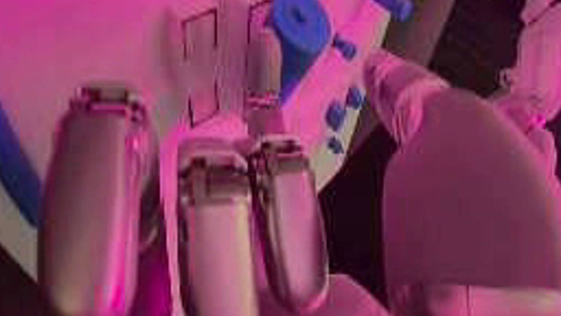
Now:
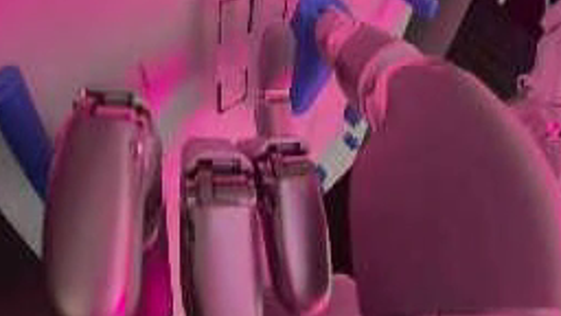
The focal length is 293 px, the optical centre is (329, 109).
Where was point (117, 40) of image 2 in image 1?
[94, 64]
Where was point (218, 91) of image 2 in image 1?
[189, 106]
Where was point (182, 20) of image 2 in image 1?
[156, 40]
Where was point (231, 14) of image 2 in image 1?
[196, 32]
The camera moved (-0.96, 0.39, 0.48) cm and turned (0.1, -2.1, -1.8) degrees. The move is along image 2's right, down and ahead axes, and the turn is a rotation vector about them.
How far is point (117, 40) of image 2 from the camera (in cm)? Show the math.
Same point in image 1: (94, 64)
Lens distortion: too large to triangulate
Depth by eye ≈ 9.6 cm
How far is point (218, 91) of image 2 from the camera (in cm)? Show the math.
Same point in image 1: (189, 106)
Lens distortion: too large to triangulate
Depth by eye ≈ 15.0 cm
